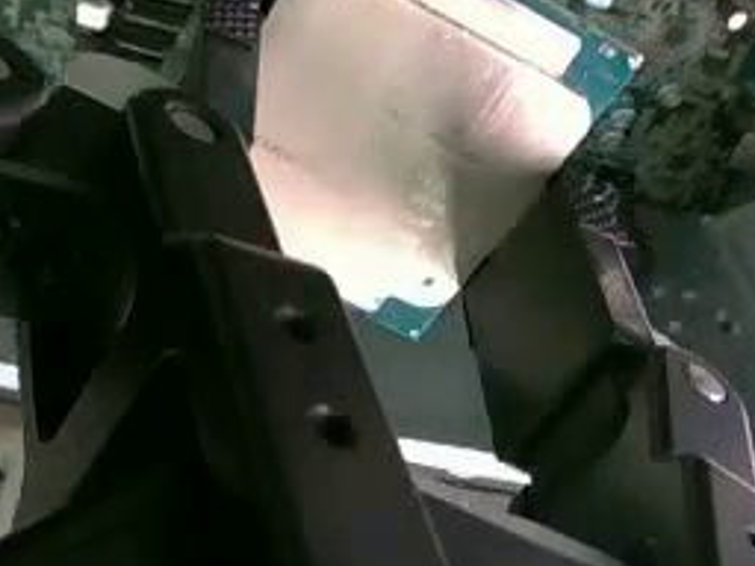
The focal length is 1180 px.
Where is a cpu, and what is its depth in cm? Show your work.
Location: (420, 107)
Endpoints: (261, 35), (528, 203)
Apparent size = √((528 - 261)² + (203 - 35)²) = 315 px
True size ≈ 3.9 cm
Distance = focal length · true size / apparent size = 1180 · 3.9 / 315 = 14.6 cm
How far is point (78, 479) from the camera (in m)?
0.09
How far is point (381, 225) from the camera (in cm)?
15.1
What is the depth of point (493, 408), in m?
0.14
